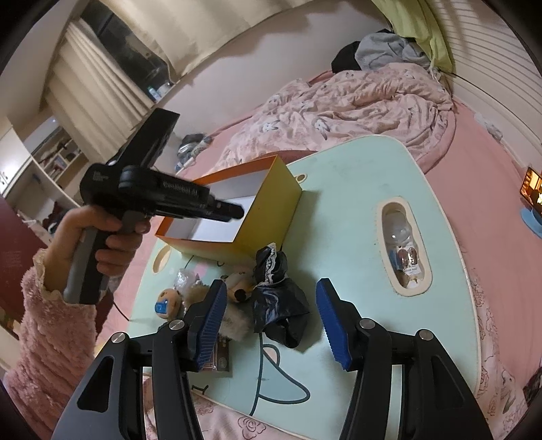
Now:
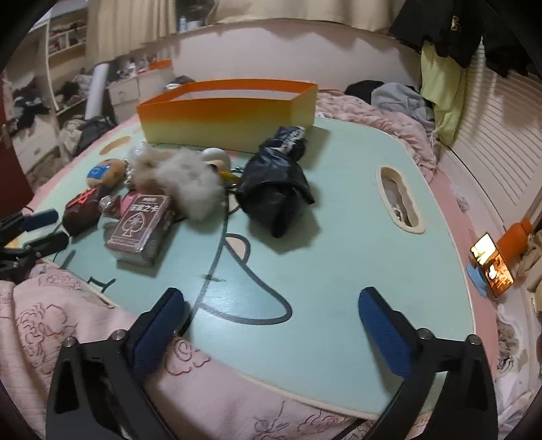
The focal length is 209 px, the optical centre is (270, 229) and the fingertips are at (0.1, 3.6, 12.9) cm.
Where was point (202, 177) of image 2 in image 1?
[230, 318]
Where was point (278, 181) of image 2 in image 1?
[274, 320]
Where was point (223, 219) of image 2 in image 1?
[258, 335]
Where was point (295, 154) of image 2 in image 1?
[279, 278]
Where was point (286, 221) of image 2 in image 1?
[294, 337]
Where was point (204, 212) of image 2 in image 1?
[240, 337]
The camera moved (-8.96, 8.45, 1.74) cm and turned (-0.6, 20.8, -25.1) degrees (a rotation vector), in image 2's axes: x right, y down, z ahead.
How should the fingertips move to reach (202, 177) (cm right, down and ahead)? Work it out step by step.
Same point in image 1: (230, 318)
Lens distortion: too large to triangulate
Estimated depth: about 14.7 cm
Right of the camera: about -5.1 cm
Down from the camera: about -3.9 cm
Offset = (right, down, depth) - fingertips = (-5.1, -3.9, 14.7) - (0.1, 3.6, 12.9) = (-5.2, -7.5, 1.8) cm
Between the fingers? no
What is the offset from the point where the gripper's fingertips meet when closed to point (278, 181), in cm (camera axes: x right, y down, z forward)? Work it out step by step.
Same point in image 1: (274, 320)
Lens distortion: small
With the camera's turn undone = (274, 320) rotated by (0.6, -20.8, 25.1) degrees = (154, 301)
Disparity in x = 154 - 278 = -124 px
Pixels from centre = 154 - 270 = -116 px
Depth = (focal length * move right - pixels from centre * move ahead) / disparity = (209 * (-8.96) - (-116) * 1.74) / (-124) = (-1872.64 - (-201.84)) / (-124) = -1670.8 / (-124) = 13.5 cm
Right of the camera = (x - centre x) * depth / focal length = (278 - 270) * 13.5 / 209 = 0.5 cm
Down from the camera = (y - centre y) * depth / focal length = (181 - 229) * 13.5 / 209 = -3.1 cm
Offset = (right, down, depth) - fingertips = (0.5, -3.1, 13.5) - (0.1, 3.6, 12.9) = (0.4, -6.7, 0.6) cm
Between the fingers? no
